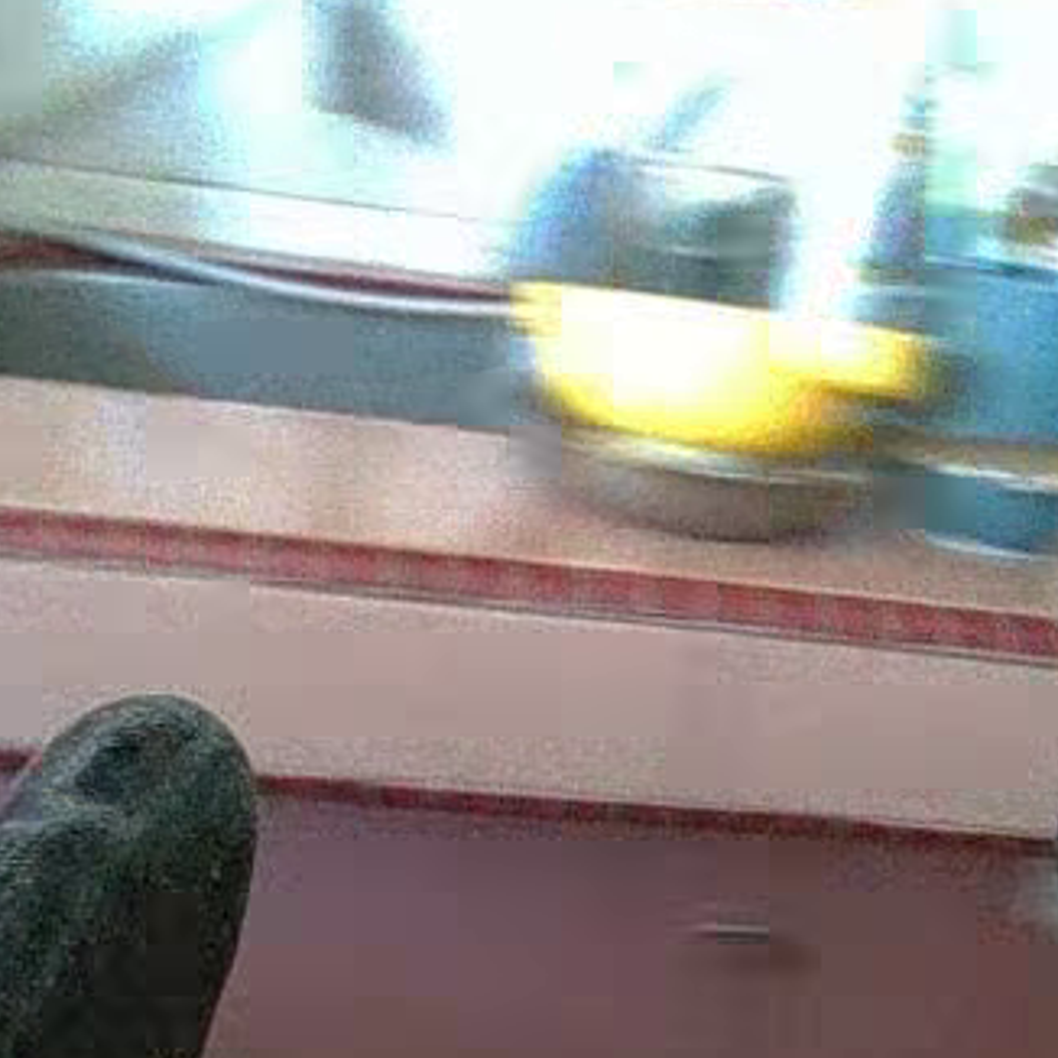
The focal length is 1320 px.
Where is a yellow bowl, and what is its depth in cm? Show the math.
Location: (666, 368)
Edges: (706, 446), (726, 308)
Size in pixels = sqrt((726 - 706)^2 + (446 - 308)^2) = 139 px
Actual size: about 4.3 cm
Depth = focal length * actual size / size in pixels = 1320 * 4.3 / 139 = 40.8 cm
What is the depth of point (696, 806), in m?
0.419
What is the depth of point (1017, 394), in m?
0.437
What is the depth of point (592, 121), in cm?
81.3
